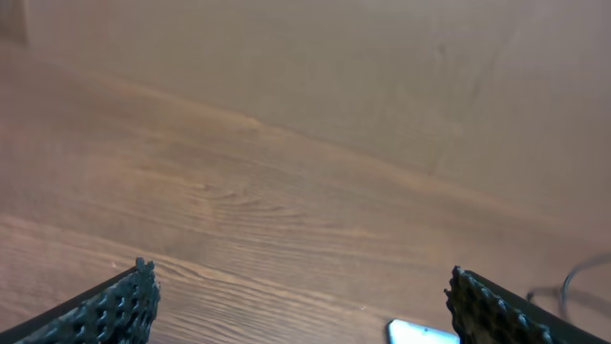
The axial distance from the jaws to the phone is 0.125 m.
The gripper, to aim squarely at the phone, must move in the image down.
The TCP must translate sideways to align with the phone, by 0.088 m to the right.
